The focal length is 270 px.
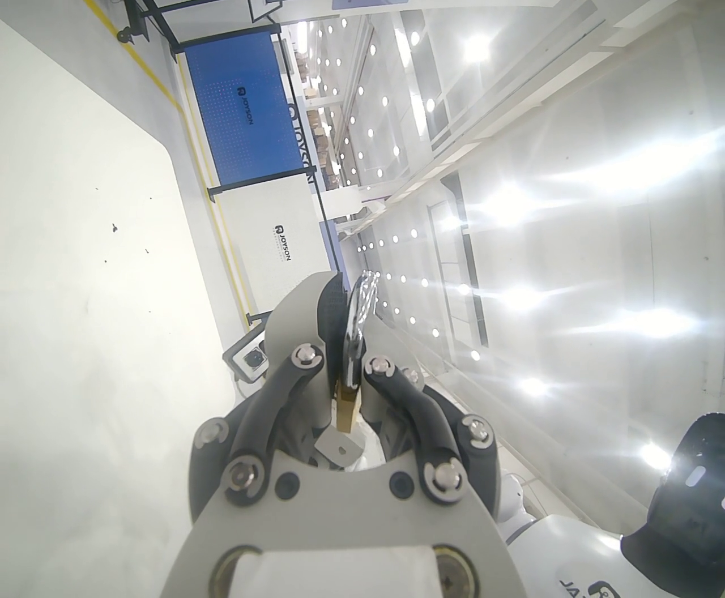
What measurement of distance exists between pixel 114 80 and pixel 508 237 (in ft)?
17.14

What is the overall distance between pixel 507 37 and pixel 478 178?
205.4 centimetres

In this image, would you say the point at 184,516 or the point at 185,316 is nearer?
the point at 184,516

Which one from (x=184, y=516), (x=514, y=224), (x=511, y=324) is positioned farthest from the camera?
(x=511, y=324)

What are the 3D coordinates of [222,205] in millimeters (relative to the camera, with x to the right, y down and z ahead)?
(-1440, -1036, 2976)

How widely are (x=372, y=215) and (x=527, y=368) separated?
5.10 metres

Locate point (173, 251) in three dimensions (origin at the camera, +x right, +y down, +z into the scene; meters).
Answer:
(-0.340, -0.089, 0.505)

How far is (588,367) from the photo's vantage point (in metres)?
3.83

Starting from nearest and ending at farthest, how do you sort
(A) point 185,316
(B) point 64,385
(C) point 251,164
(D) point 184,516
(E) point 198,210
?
(B) point 64,385
(D) point 184,516
(A) point 185,316
(E) point 198,210
(C) point 251,164

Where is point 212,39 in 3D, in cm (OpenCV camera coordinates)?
(-146.0, -271.1, 263.7)

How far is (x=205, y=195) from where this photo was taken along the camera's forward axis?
2890mm

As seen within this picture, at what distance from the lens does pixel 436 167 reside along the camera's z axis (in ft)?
18.00

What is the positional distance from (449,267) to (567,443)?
3.95 metres

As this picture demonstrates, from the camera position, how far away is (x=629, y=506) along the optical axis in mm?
3542

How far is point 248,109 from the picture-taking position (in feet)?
9.21

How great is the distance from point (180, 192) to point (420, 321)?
6435 millimetres

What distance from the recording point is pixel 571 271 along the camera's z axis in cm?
376.7

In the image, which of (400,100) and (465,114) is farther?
(400,100)

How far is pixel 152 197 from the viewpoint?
0.47 m

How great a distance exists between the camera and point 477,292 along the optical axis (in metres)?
5.64

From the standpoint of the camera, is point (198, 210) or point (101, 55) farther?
point (198, 210)

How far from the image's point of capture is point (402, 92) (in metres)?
5.30

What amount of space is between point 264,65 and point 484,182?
3.93 m
